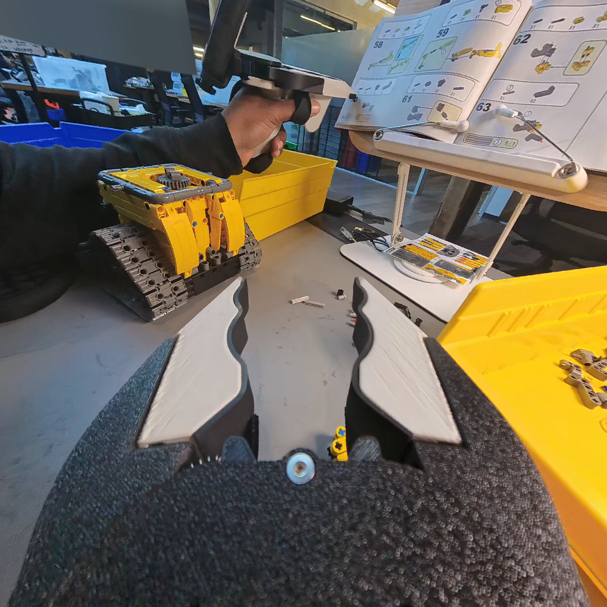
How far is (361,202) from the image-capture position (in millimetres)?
3086

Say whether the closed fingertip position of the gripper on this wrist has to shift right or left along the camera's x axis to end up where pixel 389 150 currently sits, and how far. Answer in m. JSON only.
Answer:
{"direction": "right", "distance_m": 0.107}

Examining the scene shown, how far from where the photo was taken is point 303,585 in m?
0.038

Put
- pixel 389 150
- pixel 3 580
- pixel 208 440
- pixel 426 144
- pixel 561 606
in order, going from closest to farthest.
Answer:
pixel 561 606
pixel 208 440
pixel 3 580
pixel 426 144
pixel 389 150

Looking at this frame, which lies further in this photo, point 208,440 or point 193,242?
point 193,242

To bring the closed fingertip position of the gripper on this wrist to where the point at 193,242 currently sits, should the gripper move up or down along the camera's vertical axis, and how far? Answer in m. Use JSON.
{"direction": "up", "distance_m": 0.042}

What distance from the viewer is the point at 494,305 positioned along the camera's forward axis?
0.610 ft

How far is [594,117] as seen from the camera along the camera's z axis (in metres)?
0.208

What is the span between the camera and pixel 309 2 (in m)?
4.271

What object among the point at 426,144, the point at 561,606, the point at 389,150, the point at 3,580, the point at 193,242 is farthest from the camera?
the point at 389,150

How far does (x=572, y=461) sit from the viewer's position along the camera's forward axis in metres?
0.182

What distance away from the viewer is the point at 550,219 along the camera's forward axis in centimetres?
158.4

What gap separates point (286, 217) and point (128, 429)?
430mm

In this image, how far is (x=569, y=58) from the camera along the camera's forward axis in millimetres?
219

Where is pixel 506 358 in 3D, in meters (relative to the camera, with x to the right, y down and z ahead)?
(0.192, 0.052, 0.241)

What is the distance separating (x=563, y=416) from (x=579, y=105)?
0.854 ft

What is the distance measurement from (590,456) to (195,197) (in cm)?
37.9

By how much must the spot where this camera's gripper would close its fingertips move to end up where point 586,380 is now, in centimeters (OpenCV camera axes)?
(26.1, 8.5, 8.3)

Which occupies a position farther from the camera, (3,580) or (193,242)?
(193,242)

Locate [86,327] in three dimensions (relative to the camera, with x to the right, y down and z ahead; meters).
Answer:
(-0.201, 0.022, 0.236)

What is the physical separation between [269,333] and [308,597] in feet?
0.730

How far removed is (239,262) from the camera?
0.308 meters

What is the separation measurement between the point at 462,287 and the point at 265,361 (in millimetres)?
300

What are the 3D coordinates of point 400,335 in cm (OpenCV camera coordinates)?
(3.5, 1.2, 9.2)

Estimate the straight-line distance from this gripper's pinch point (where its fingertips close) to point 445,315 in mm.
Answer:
230

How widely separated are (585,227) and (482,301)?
7.206 feet
